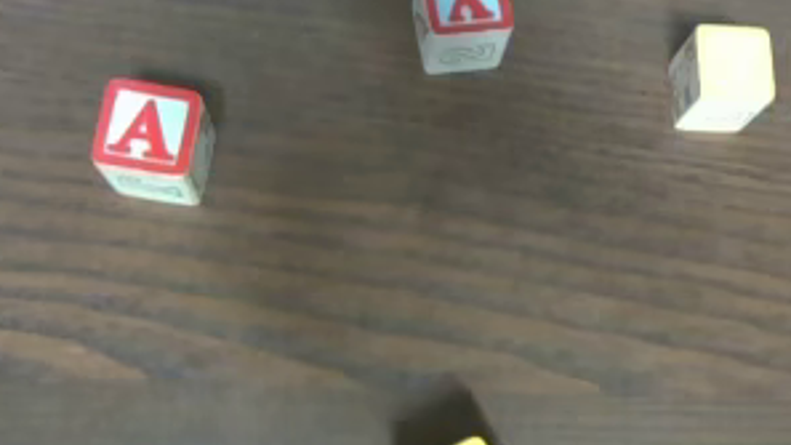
Compared to 0.02 m, is the yellow cube at column 723, row 62 wider? (yes/no) yes
